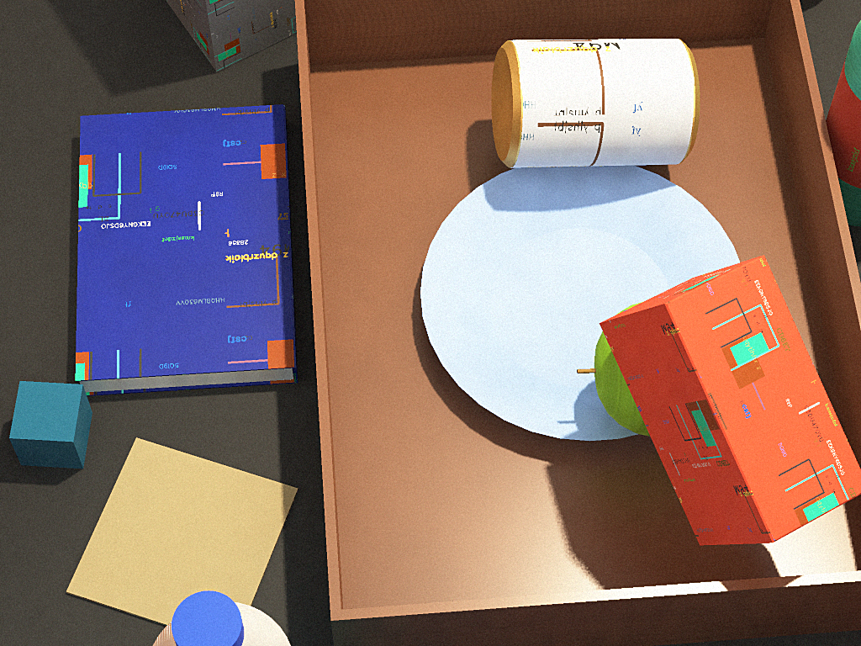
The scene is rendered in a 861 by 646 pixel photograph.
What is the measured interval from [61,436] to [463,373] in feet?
0.74

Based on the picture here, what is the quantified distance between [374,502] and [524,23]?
0.32m

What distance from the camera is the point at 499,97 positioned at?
113.7 centimetres

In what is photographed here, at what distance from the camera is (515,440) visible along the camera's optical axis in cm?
109.3

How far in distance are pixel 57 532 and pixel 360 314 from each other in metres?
0.21

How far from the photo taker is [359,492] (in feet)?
3.54

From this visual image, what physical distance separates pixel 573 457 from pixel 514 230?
0.15 metres

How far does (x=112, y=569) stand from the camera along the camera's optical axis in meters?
1.06

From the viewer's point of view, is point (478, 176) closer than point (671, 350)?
No

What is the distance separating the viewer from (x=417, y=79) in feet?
3.98

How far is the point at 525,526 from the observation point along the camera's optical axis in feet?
3.50

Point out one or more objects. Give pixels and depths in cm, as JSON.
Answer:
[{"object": "box", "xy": [734, 405], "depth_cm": 93.7}, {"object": "plate", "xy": [556, 283], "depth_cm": 113.8}]

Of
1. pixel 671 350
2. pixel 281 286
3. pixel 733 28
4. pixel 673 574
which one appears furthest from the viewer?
pixel 733 28

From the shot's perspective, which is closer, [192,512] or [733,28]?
[192,512]

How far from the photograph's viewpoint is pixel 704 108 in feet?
3.95

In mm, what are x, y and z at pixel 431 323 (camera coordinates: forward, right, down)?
(1107, 1, 0)

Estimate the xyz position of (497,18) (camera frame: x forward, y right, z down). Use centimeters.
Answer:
(119.1, 4.1, -18.8)

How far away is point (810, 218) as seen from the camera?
1142 millimetres
